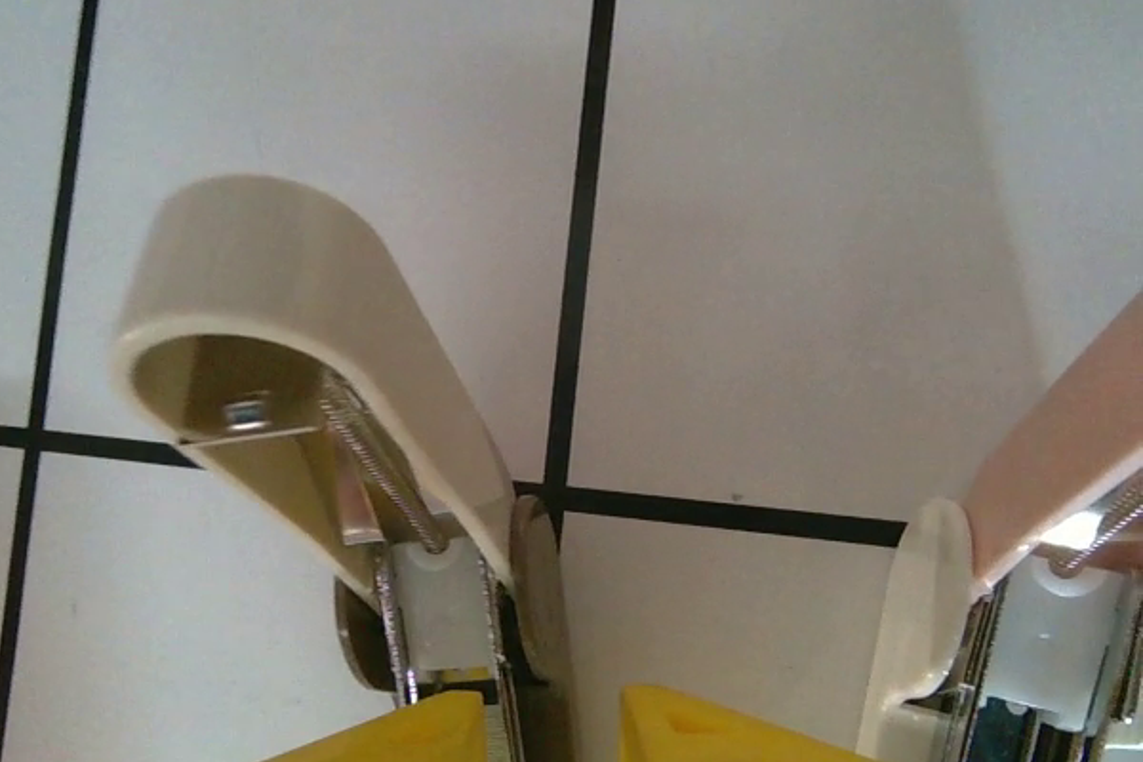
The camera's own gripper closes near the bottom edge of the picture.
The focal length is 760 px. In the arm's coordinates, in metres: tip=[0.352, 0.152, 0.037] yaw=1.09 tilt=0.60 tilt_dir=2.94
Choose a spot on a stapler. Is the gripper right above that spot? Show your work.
Stapler: at (345, 349)
Going straight down, the gripper lands at: (568, 700)
Gap right in the image ≈ -0.008 m
Gap up in the image ≈ 0.039 m
Image right, in the arm's axes = (cos(yaw), sin(yaw)) = (cos(1.09), sin(1.09)) = (0.462, 0.887)
Image up, in the arm's axes = (-sin(yaw), cos(yaw)) = (-0.887, 0.462)
Move = gap right × image right + gap up × image up = -0.008 × (0.462, 0.887) + 0.039 × (-0.887, 0.462) = (-0.038, 0.011) m
Target = tip + move = (0.352, 0.152) + (-0.038, 0.011) = (0.314, 0.163) m
Distance to move = √((-0.038)² + 0.011²) = 0.040 m
Lined up (within 0.02 m)? 0.040 ≥ 0.02, so no
